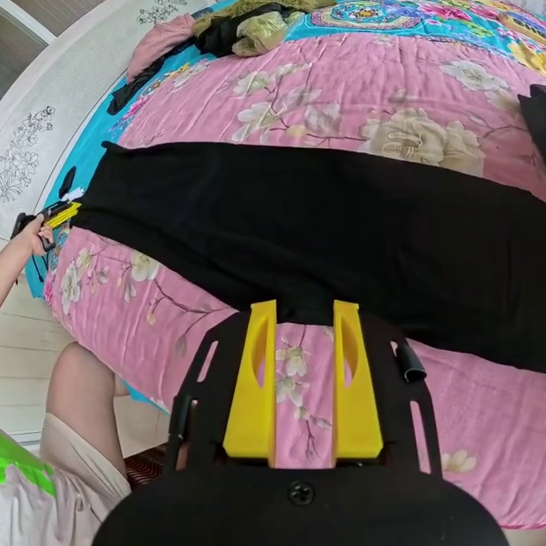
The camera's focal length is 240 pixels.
Q1. Taking depth into account, what's the distance between the surface at <307, 212> and the surface at <312, 394> (mm)? Return JSON.
A1. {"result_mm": 211}

Q2. Taking depth into account, what's the distance between the surface at <510, 267> and the surface at <440, 318> (mm)? Return JSON.
A2. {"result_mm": 104}

Q3. Taking depth into account, what's the distance between the surface at <422, 170> and the surface at <420, 179> (mm)? Return JSON.
A3. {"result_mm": 17}

Q4. Tell me the distance from the viewpoint to the surface at <420, 179>. Give it in mm. Return JSON.
A4. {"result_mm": 258}

